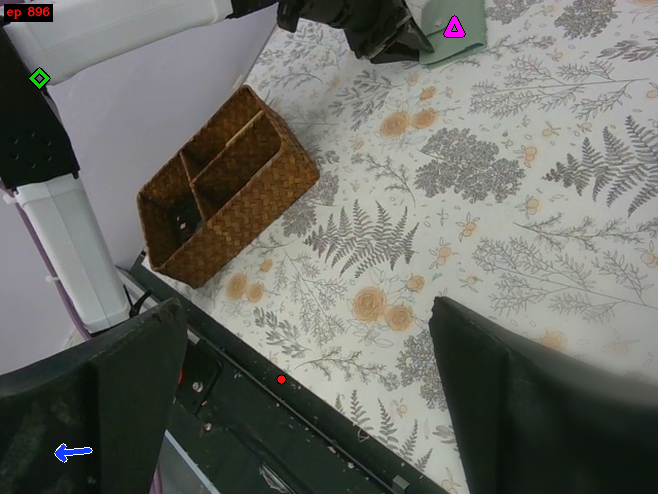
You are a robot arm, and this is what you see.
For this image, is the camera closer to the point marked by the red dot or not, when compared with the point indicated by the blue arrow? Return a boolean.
False
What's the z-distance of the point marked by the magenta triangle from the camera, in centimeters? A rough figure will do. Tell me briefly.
Estimated at 57 cm.
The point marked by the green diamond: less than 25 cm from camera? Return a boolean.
False
